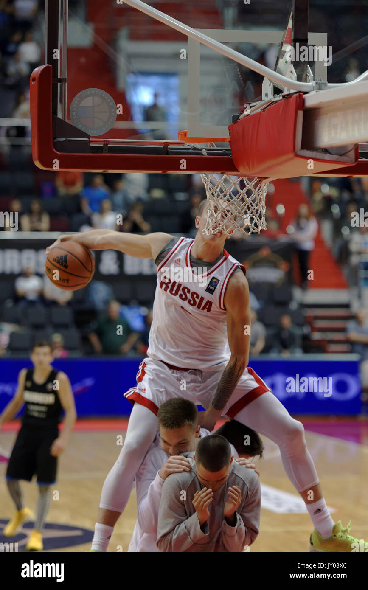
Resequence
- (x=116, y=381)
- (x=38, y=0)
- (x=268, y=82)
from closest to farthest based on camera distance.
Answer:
(x=268, y=82)
(x=38, y=0)
(x=116, y=381)

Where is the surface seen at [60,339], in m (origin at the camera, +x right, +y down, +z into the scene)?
(-1.83, 0.65, 10.87)

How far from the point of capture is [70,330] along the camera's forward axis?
433 inches

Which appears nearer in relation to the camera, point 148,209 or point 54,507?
point 54,507

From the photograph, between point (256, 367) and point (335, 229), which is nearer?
point (256, 367)

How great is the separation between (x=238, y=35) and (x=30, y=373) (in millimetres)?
3651

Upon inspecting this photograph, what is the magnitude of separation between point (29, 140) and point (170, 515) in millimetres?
9698

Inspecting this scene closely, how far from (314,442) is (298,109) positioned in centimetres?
727

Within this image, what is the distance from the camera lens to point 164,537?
13.4ft

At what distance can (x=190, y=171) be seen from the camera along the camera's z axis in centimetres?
410

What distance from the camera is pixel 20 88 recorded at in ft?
26.7

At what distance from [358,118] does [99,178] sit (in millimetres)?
9370

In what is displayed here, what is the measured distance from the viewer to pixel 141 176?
40.3ft

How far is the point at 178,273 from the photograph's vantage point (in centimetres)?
476

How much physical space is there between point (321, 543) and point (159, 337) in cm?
170

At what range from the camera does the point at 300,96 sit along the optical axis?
11.6 ft

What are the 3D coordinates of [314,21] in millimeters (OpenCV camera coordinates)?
(744, -1560, 4207)

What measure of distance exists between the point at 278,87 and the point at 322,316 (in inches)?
372

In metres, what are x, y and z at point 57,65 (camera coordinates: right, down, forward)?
(-0.73, -1.32, 4.23)

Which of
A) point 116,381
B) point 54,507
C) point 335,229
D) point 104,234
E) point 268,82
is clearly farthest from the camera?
point 335,229

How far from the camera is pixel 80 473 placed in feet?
28.3

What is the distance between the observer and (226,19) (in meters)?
4.36
